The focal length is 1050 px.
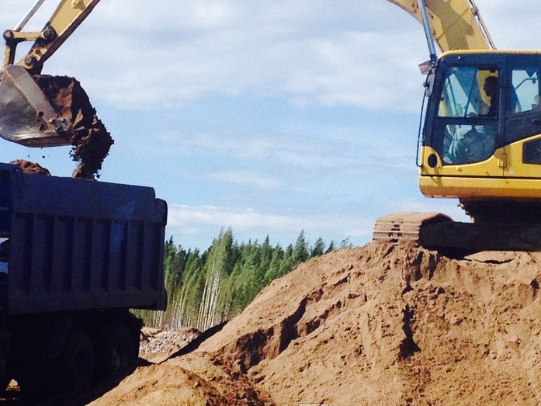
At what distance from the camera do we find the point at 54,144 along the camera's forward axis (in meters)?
15.2

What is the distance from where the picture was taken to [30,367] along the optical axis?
41.7 ft

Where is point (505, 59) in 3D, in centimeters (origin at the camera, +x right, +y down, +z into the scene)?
(291, -178, 1284)

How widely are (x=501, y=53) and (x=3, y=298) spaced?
21.6ft

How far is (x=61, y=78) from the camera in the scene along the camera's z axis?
50.8ft

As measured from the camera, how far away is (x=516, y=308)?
11.3m

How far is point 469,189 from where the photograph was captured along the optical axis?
12975 mm

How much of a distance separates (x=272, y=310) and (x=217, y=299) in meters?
11.3

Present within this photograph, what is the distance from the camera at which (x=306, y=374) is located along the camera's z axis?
10.7m

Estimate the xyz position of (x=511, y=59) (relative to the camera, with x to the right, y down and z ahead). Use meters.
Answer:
(2.97, -1.77, 12.83)

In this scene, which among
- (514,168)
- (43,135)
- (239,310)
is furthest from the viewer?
(239,310)

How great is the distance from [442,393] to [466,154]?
375 cm

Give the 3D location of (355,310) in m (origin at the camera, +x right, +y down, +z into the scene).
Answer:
(0.92, 1.16, 11.38)

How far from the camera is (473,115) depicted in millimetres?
12970

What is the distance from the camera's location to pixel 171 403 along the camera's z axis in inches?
392

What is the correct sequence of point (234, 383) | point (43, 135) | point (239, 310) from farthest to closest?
1. point (239, 310)
2. point (43, 135)
3. point (234, 383)

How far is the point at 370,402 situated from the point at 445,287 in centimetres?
211

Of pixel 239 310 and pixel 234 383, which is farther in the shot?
pixel 239 310

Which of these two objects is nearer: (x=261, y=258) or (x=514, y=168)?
(x=514, y=168)

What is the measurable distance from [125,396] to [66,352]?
9.00 ft

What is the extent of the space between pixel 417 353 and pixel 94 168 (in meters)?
6.38

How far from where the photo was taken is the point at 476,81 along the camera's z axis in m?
13.0

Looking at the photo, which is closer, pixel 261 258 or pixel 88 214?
pixel 88 214
